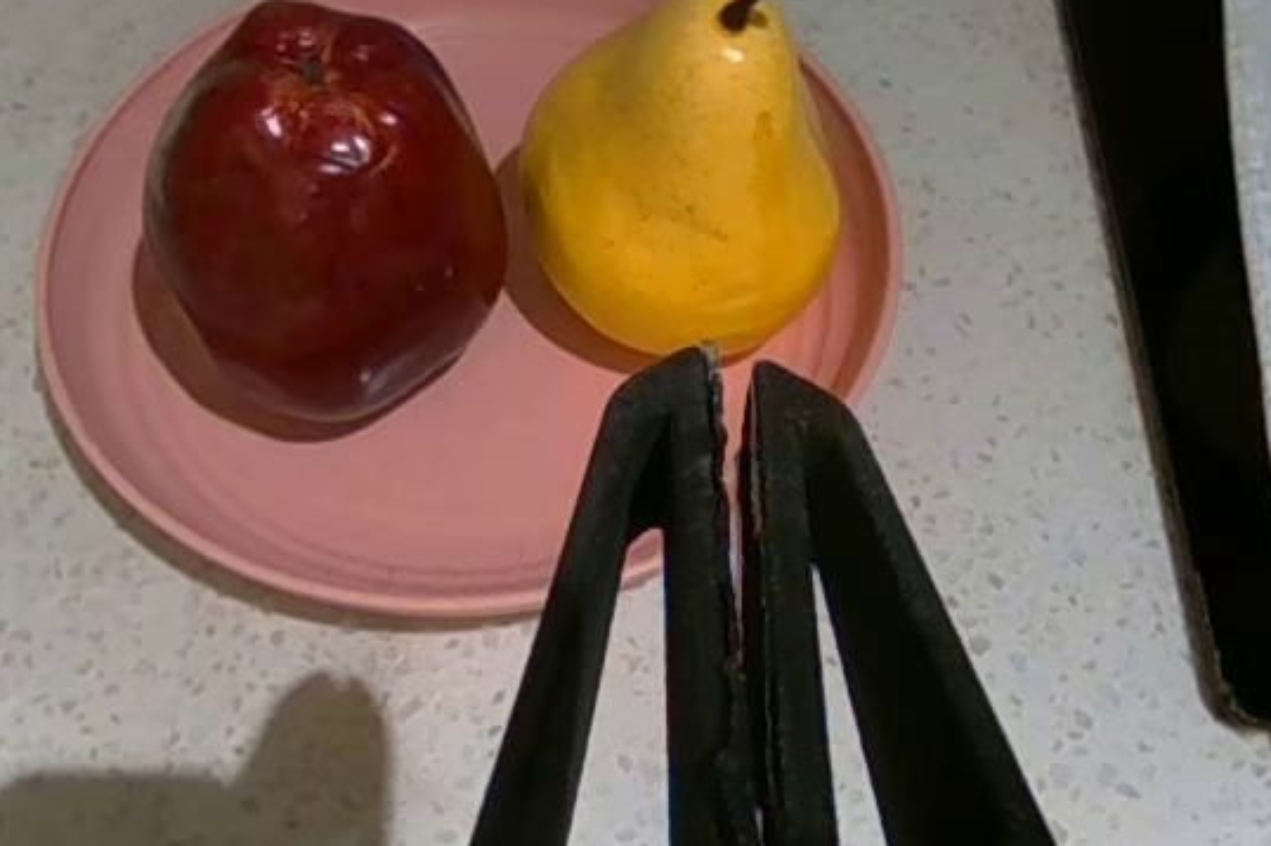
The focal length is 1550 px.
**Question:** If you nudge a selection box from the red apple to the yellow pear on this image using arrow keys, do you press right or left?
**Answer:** right

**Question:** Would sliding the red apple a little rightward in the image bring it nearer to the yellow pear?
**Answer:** yes

